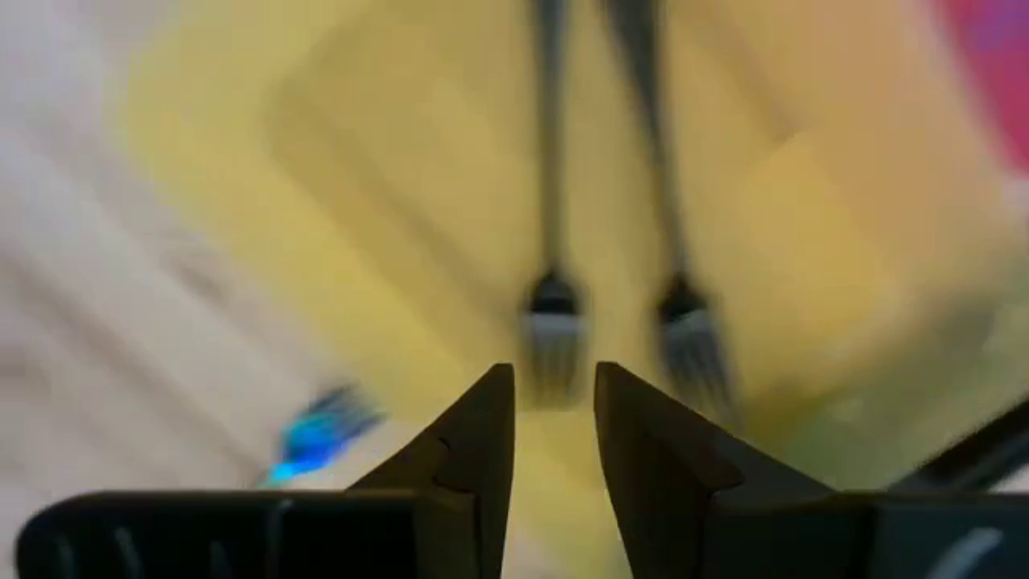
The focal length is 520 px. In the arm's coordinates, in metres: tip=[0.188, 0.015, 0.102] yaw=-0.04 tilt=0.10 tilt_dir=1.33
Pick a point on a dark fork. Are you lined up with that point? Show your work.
Dark fork: pixel (687, 332)
Where the gripper would land: (530, 265)
Error right in the image ~ 0.070 m
Error up in the image ~ -0.029 m
Image right, in the arm's axes = (cos(yaw), sin(yaw)) = (cos(-0.04), sin(-0.04)) = (0.999, -0.040)
Image up, in the arm's axes = (-sin(yaw), cos(yaw)) = (0.040, 0.999)
Move = error right * image right + error up * image up = 0.070 * (0.999, -0.040) + (-0.029) * (0.040, 0.999) = (0.069, -0.032) m
Target = tip + move = (0.188, 0.015) + (0.069, -0.032) = (0.257, -0.017) m
Length of the move = sqrt(0.069**2 + (-0.032)**2) = 0.076 m
Lined up (within 0.02 m)? 0.076 >= 0.02, so no
